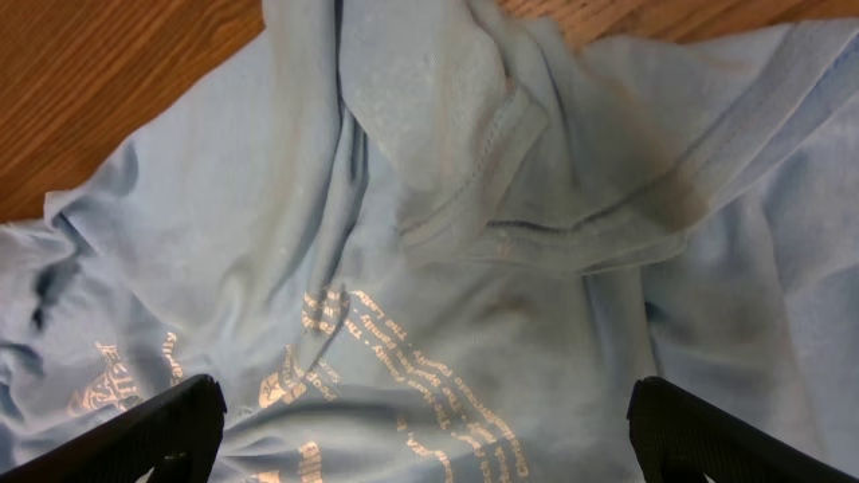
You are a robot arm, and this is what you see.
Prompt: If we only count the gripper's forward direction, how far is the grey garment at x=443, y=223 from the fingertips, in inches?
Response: 3.8

